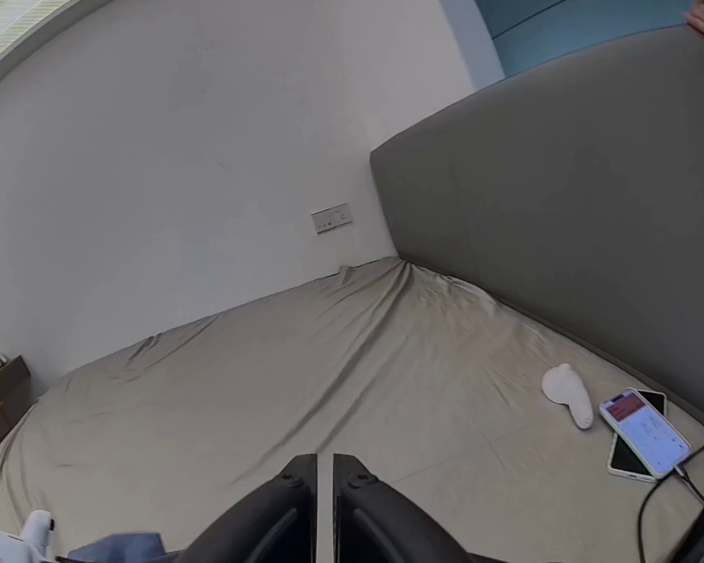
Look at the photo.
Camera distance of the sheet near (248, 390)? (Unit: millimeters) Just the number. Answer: 702
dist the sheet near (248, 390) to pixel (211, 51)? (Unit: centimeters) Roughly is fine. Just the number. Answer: 148
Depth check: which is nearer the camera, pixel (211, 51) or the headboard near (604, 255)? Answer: headboard near (604, 255)
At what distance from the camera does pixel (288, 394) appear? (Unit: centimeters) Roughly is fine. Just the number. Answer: 65
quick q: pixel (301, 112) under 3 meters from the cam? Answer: Yes
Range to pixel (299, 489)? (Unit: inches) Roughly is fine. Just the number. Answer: 3
